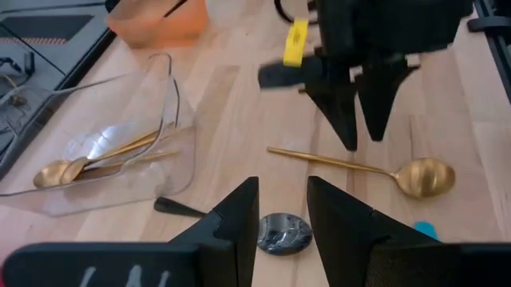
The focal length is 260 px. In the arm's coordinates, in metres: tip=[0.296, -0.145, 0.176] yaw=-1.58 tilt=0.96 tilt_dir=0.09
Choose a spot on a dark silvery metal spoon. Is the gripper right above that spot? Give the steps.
Dark silvery metal spoon: at (284, 237)
Spot straight below the gripper: (293, 268)
Error right in the image ≈ -0.006 m
Error up in the image ≈ 0.025 m
Image right, in the arm's axes = (cos(yaw), sin(yaw)) = (cos(-1.58), sin(-1.58)) = (-0.009, -1.000)
Image up, in the arm's axes = (-sin(yaw), cos(yaw)) = (1.000, -0.009)
Move = error right × image right + error up × image up = -0.006 × (-0.009, -1.000) + 0.025 × (1.000, -0.009) = (0.025, 0.006) m
New position = tip + move = (0.296, -0.145) + (0.025, 0.006) = (0.321, -0.139) m
Length of the move = √(0.025² + 0.006²) = 0.026 m
Lined up (within 0.02 m)? 0.026 ≥ 0.02, so no
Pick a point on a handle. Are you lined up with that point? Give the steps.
Handle: at (313, 158)
Spot straight below the gripper: (293, 268)
Error right in the image ≈ 0.034 m
Error up in the image ≈ 0.124 m
Image right, in the arm's axes = (cos(yaw), sin(yaw)) = (cos(-1.58), sin(-1.58)) = (-0.009, -1.000)
Image up, in the arm's axes = (-sin(yaw), cos(yaw)) = (1.000, -0.009)
Move = error right × image right + error up × image up = 0.034 × (-0.009, -1.000) + 0.124 × (1.000, -0.009) = (0.124, -0.035) m
New position = tip + move = (0.296, -0.145) + (0.124, -0.035) = (0.420, -0.180) m
Length of the move = √(0.124² + (-0.035)²) = 0.129 m
Lined up (within 0.02 m)? 0.129 ≥ 0.02, so no
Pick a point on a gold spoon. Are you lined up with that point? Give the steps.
Gold spoon: at (425, 178)
Spot straight below the gripper: (293, 268)
Error right in the image ≈ 0.141 m
Error up in the image ≈ 0.075 m
Image right, in the arm's axes = (cos(yaw), sin(yaw)) = (cos(-1.58), sin(-1.58)) = (-0.009, -1.000)
Image up, in the arm's axes = (-sin(yaw), cos(yaw)) = (1.000, -0.009)
Move = error right × image right + error up × image up = 0.141 × (-0.009, -1.000) + 0.075 × (1.000, -0.009) = (0.074, -0.142) m
New position = tip + move = (0.296, -0.145) + (0.074, -0.142) = (0.370, -0.287) m
Length of the move = √(0.074² + (-0.142)²) = 0.160 m
Lined up (within 0.02 m)? 0.160 ≥ 0.02, so no
